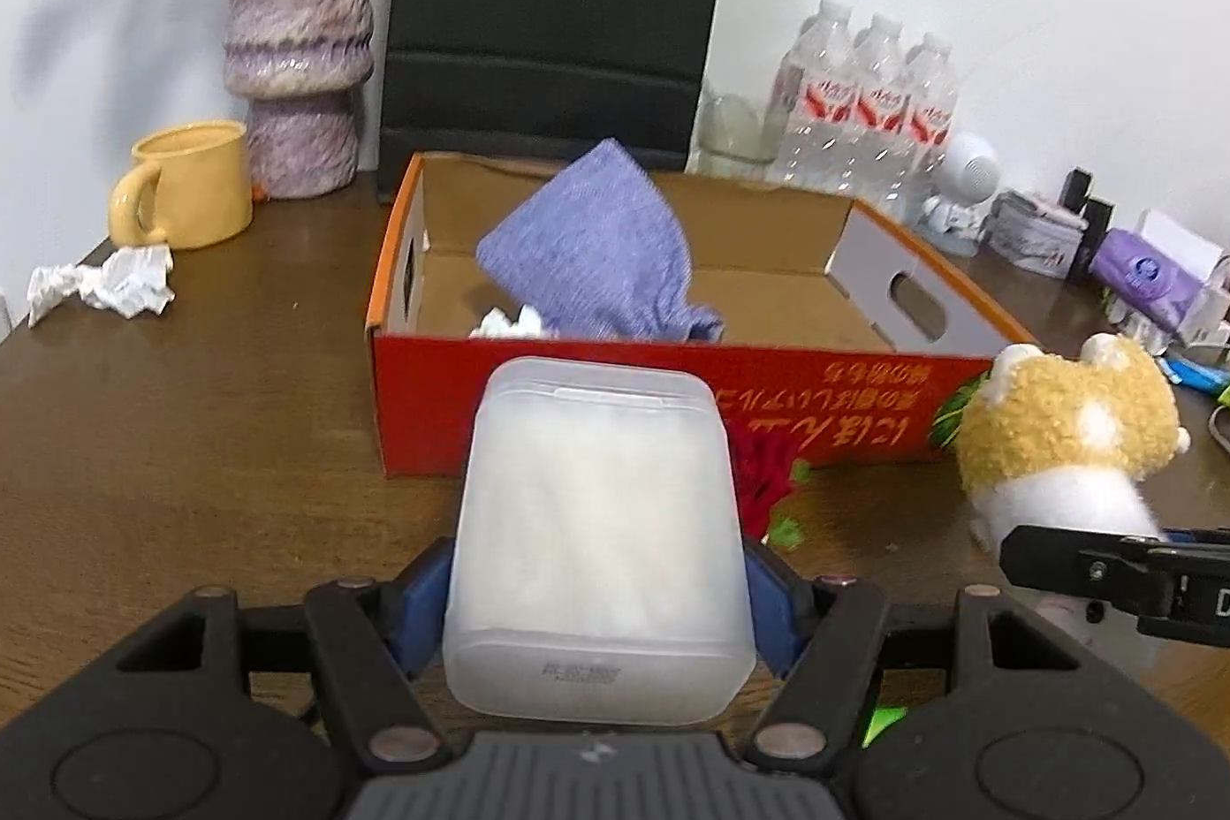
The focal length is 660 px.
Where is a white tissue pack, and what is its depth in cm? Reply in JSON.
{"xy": [600, 596], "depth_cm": 12.2}
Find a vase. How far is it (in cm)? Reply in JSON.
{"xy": [300, 10], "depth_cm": 40.8}
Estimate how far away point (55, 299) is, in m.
0.32
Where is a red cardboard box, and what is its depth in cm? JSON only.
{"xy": [850, 325], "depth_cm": 44.4}
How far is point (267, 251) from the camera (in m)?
0.42
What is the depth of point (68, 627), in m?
0.17
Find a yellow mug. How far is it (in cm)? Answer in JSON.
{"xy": [183, 193], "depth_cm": 39.0}
